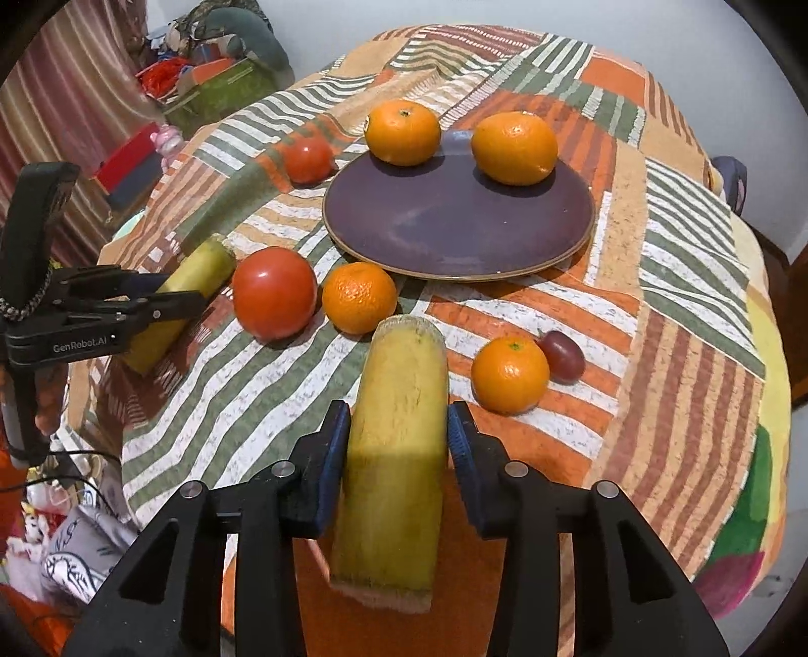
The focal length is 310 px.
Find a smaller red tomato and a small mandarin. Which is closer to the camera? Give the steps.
Smaller red tomato: at (308, 159), depth ≈ 23.9 cm
Small mandarin: at (359, 298), depth ≈ 14.2 cm
Compare the depths: 14.2 < 23.9
Closer to the camera: small mandarin
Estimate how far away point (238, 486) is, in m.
0.07
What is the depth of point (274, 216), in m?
0.24
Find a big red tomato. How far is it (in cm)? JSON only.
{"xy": [274, 292], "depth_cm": 14.0}
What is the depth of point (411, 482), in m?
0.09
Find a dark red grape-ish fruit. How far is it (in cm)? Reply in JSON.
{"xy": [562, 356], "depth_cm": 12.7}
